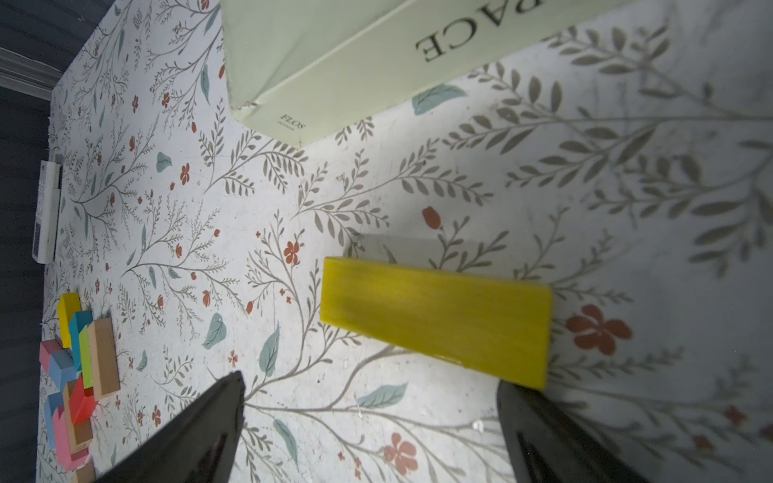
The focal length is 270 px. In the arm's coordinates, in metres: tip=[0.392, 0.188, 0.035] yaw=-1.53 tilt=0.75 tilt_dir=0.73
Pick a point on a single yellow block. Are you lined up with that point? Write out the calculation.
Single yellow block: pixel (435, 318)
Going straight down, the gripper lands at: (407, 367)
Gap right in the image ≈ 0.018 m
Gap up in the image ≈ 0.023 m
Image right, in the arm's axes = (cos(yaw), sin(yaw)) = (cos(-1.53), sin(-1.53)) = (0.041, -0.999)
Image up, in the arm's axes = (-sin(yaw), cos(yaw)) = (0.999, 0.041)
Move = gap right * image right + gap up * image up = 0.018 * (0.041, -0.999) + 0.023 * (0.999, 0.041) = (0.024, -0.017) m
Goal = tip + move = (0.392, 0.188) + (0.024, -0.017) = (0.416, 0.171) m
Length of the move = sqrt(0.024^2 + (-0.017)^2) = 0.029 m
Lined up (within 0.02 m)? 0.029 >= 0.02, so no
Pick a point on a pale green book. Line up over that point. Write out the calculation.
Pale green book: pixel (313, 54)
Going straight down, the gripper lands at: (407, 367)
Gap right in the image ≈ -0.016 m
Gap up in the image ≈ 0.113 m
Image right, in the arm's axes = (cos(yaw), sin(yaw)) = (cos(-1.53), sin(-1.53)) = (0.041, -0.999)
Image up, in the arm's axes = (-sin(yaw), cos(yaw)) = (0.999, 0.041)
Move = gap right * image right + gap up * image up = -0.016 * (0.041, -0.999) + 0.113 * (0.999, 0.041) = (0.112, 0.021) m
Goal = tip + move = (0.392, 0.188) + (0.112, 0.021) = (0.504, 0.209) m
Length of the move = sqrt(0.112^2 + 0.021^2) = 0.114 m
Lined up before moving (within 0.02 m)? 0.114 >= 0.02, so no
